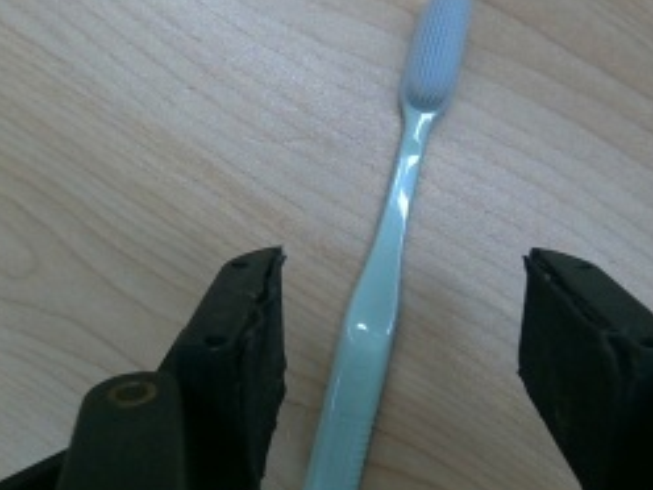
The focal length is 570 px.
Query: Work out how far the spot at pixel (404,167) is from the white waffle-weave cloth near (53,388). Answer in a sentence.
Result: No white waffle-weave cloth in view, so I can't say.
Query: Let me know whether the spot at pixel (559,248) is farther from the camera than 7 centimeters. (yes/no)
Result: Yes
